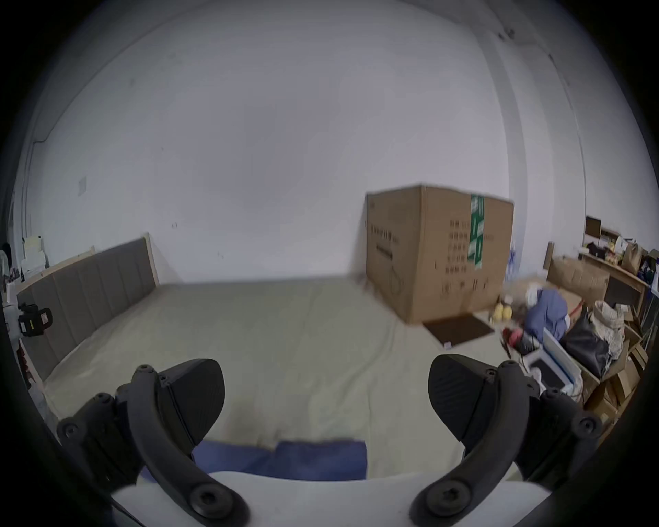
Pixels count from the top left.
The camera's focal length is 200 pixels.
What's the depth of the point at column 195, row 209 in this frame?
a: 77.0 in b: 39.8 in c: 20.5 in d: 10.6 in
b
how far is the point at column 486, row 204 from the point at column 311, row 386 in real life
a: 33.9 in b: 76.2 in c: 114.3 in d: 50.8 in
a
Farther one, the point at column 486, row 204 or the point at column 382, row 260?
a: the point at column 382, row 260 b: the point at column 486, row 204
a
